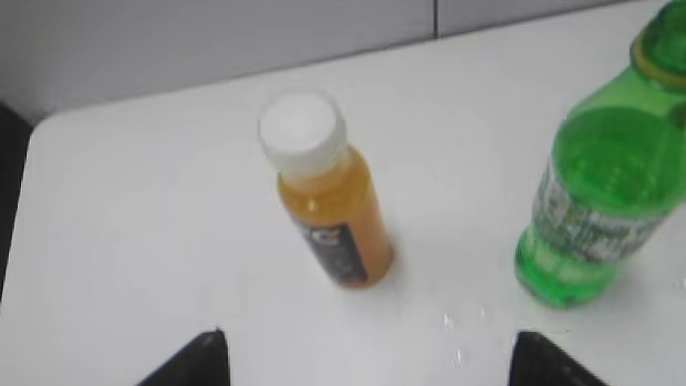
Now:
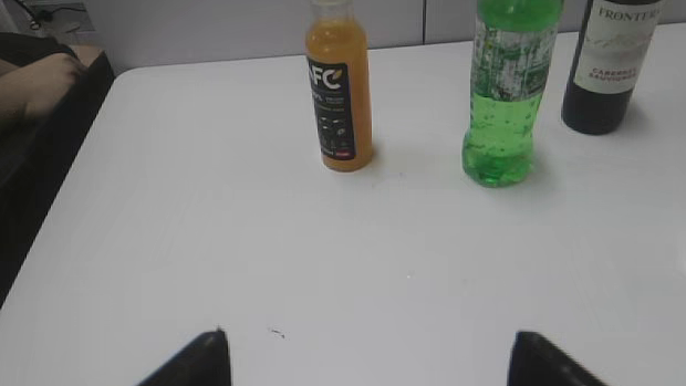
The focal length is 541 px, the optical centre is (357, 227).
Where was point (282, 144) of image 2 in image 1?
[273, 242]
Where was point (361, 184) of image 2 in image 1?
[382, 311]
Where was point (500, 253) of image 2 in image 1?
out of view
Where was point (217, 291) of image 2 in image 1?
out of view
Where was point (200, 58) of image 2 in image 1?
[149, 89]
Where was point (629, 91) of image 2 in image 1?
out of view
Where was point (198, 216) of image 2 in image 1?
out of view
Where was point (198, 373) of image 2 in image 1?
on the gripper
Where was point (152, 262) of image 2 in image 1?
out of view
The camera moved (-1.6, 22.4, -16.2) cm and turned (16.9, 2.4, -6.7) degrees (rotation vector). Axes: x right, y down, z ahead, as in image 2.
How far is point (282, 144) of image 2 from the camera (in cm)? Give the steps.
Same point in image 1: (273, 242)
Lens distortion: small
Corrected for the turn = (273, 242) rotated by (-16.9, -2.4, 6.7) degrees = (234, 396)
Parallax in y = 396 - 144 = 252 px
Pixels from centre = 396 - 227 = 169 px
Depth = (focal length * move down - pixels from centre * move ahead) / parallax = (541 * 22.4 - 169 * (-16.2)) / 252 = (12118.4 - (-2737.8)) / 252 = 14856.2 / 252 = 59.0 cm
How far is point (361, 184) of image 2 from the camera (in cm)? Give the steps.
Same point in image 1: (382, 311)
Lens distortion: small
Corrected for the turn = (382, 311) rotated by (-16.9, -2.4, 6.7) degrees = (340, 488)
Parallax in y = 488 - 184 = 304 px
Pixels from centre = 488 - 227 = 261 px
Depth = (focal length * move down - pixels from centre * move ahead) / parallax = (541 * 22.4 - 261 * (-16.2)) / 304 = (12118.4 - (-4228.2)) / 304 = 16346.6 / 304 = 53.8 cm
